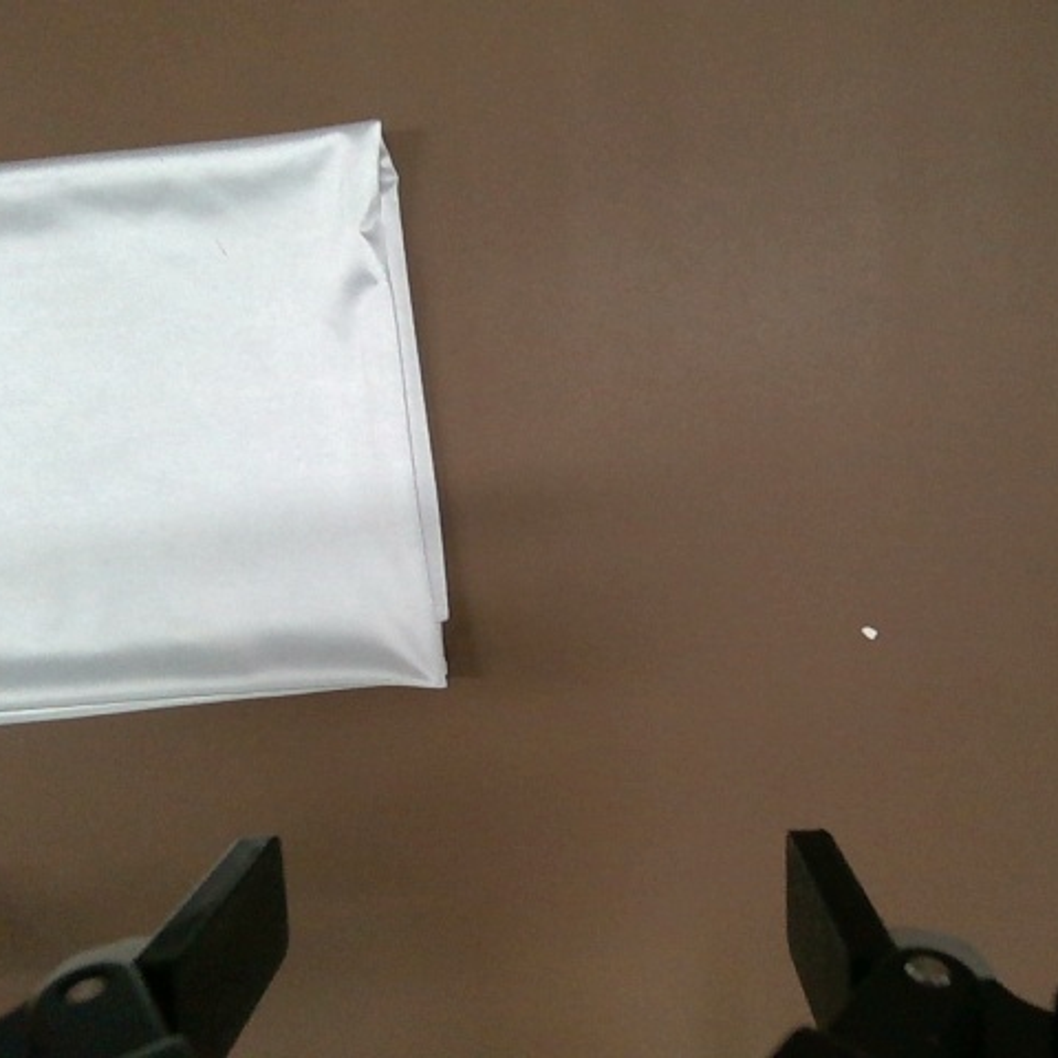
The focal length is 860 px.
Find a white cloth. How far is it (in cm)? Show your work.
Location: (150, 419)
Edges: (120, 155), (169, 706)
Apparent size = sqrt((169 - 120)^2 + (706 - 155)^2) = 553 px
Actual size ≈ 34.7 cm
Distance from the camera = focal length * actual size / apparent size = 860 * 34.7 / 553 = 54.0 cm
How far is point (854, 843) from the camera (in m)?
0.585
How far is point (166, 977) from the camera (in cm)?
11.2
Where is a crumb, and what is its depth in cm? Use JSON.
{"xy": [871, 633], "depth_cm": 56.1}
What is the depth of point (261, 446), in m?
0.537
